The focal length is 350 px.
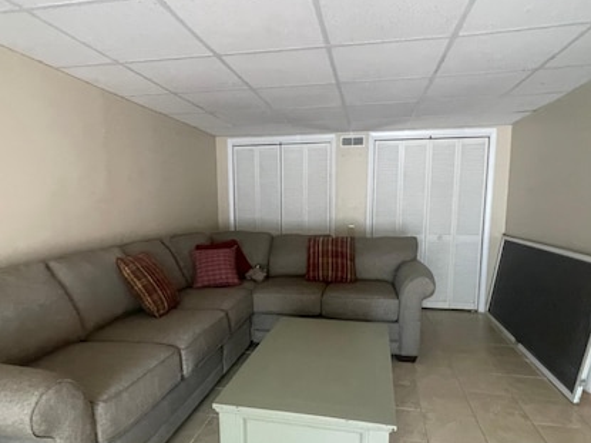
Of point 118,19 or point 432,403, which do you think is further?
point 432,403

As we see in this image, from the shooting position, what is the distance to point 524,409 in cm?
202

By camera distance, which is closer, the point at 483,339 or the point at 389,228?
the point at 483,339

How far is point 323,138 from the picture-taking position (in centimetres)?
418

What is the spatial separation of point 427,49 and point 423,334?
243 cm

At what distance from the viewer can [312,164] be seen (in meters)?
4.23

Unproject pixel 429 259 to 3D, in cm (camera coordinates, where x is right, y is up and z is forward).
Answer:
(153, -46, 401)

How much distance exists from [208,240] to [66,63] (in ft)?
6.10

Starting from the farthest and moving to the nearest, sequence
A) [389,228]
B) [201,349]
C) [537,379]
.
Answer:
[389,228]
[537,379]
[201,349]

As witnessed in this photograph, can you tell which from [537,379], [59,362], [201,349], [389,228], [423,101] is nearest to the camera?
[59,362]

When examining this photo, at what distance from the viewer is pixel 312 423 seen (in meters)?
1.24

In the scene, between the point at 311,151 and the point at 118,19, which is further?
the point at 311,151

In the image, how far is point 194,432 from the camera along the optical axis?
1839 millimetres

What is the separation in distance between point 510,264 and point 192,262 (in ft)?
9.74

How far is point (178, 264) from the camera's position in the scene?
295cm

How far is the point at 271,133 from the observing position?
13.7 ft

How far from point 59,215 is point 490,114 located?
11.8ft

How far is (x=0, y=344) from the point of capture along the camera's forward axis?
1463 millimetres

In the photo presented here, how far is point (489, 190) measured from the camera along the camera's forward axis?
3858 millimetres

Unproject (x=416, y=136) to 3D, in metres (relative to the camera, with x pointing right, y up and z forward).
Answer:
(1.33, 0.92, 3.99)

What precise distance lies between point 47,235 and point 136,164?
977 millimetres

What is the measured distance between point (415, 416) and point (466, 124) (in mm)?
2988

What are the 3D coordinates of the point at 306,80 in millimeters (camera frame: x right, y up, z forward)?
(76, 912, 2427)
